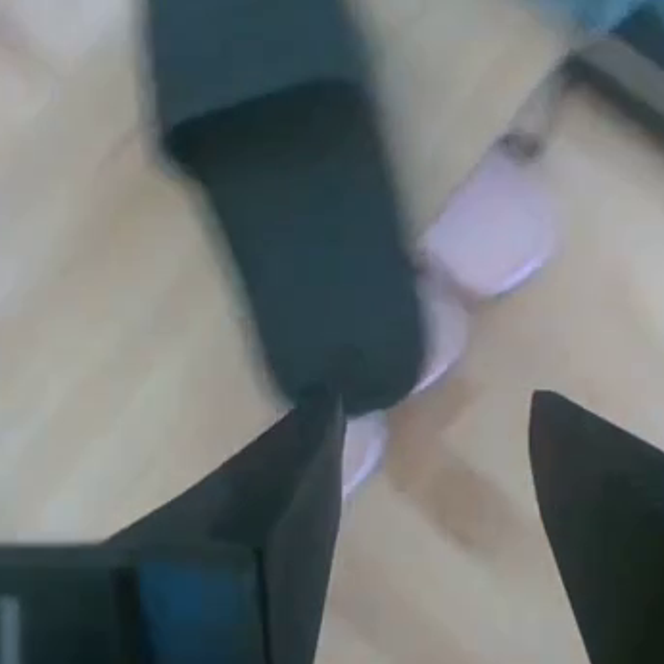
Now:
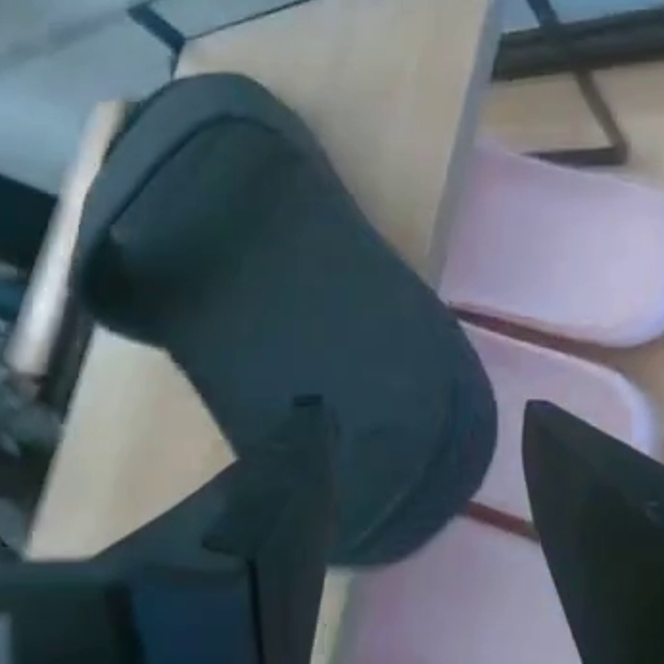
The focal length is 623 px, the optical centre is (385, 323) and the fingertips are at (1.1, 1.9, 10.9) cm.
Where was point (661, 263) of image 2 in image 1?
[522, 256]
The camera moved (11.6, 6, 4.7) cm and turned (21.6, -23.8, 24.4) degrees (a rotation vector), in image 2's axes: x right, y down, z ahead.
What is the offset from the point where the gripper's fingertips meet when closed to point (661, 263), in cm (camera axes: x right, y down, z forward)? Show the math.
Same point in image 1: (522, 256)
Lens distortion: small
Without the rotation = (522, 256) rotated by (-21.6, 23.8, -24.4) degrees = (842, 374)
Disparity in x = 842 - 661 = 181 px
Pixels from centre = 842 - 385 = 457 px
Depth = (focal length * move right - pixels from centre * move ahead) / disparity = (623 * 11.6 - 457 * 4.7) / 181 = (7226.8 - 2147.9) / 181 = 5078.9 / 181 = 28.1 cm
Right of the camera = (x - centre x) * depth / focal length = (661 - 385) * 28.1 / 623 = 12.4 cm
Down from the camera = (y - centre y) * depth / focal length = (263 - 323) * 28.1 / 623 = -2.7 cm
From the fingertips = (right, down, depth) - fingertips = (12.4, -2.7, 28.1) - (1.1, 1.9, 10.9) = (11.3, -4.6, 17.2) cm
Is that point where the fingertips would close? no
